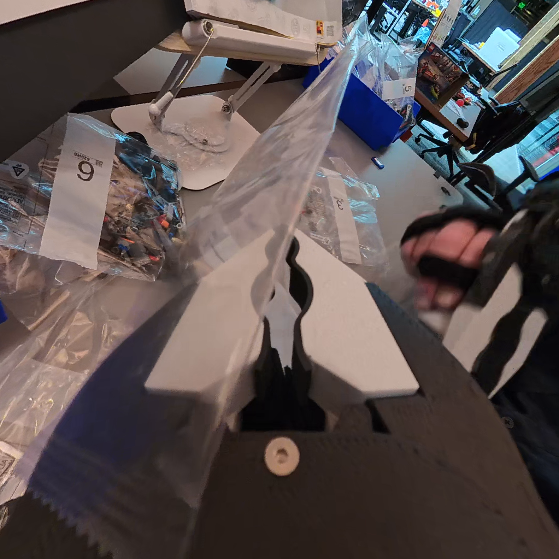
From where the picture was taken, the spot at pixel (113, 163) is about 11.0 inches away.
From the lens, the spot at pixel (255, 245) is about 4.3 inches away.
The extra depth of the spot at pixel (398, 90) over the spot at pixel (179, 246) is 13.8 inches.
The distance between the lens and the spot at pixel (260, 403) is 11.4 inches.
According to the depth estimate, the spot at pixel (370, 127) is 27.0 inches from the camera.
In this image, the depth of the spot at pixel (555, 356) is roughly 15.6 inches.
